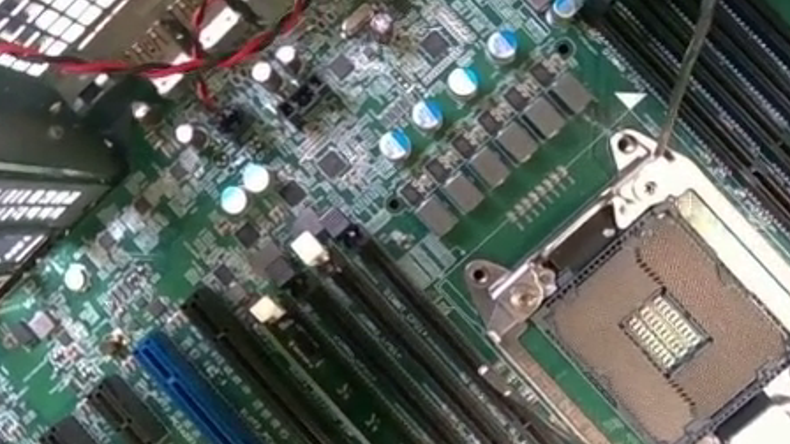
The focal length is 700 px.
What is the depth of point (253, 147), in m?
0.212
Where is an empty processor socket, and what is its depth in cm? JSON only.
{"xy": [670, 328], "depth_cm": 20.0}
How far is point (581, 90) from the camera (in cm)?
19.5
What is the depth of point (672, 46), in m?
0.194
